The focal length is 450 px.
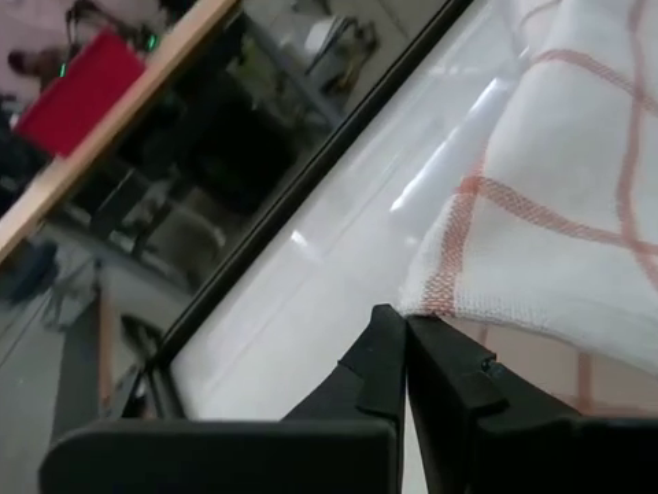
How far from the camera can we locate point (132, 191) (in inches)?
112.56

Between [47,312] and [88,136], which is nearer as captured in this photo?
[88,136]

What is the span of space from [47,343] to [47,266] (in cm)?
62.9

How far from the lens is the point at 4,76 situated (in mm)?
3246

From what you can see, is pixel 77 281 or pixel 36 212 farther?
pixel 77 281

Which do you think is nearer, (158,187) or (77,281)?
(158,187)

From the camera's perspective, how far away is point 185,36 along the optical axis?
1.966m

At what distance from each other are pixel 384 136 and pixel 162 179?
2.776 m

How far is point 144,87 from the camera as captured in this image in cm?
191.7

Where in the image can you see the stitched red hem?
(443, 276)

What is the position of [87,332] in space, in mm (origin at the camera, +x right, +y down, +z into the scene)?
(-1765, 629, 3343)

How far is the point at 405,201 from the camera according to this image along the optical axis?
14.72 inches

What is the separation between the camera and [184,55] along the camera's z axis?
71.64 inches

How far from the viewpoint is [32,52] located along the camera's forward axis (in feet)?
10.597

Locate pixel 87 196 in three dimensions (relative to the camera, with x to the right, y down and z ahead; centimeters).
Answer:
(-148.1, -30.7, 281.6)

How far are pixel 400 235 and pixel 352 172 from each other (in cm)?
12.5

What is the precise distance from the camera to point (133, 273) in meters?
2.661

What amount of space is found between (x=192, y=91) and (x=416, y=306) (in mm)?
2854
